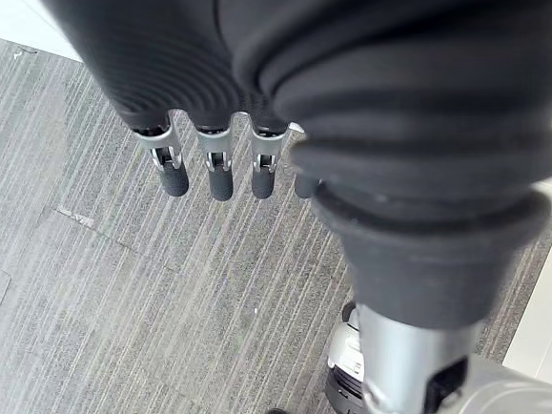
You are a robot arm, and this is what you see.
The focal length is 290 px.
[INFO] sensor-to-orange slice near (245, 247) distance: orange slice not visible
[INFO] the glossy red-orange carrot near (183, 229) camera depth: no glossy red-orange carrot in this image
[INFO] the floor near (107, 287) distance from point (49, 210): 23 centimeters
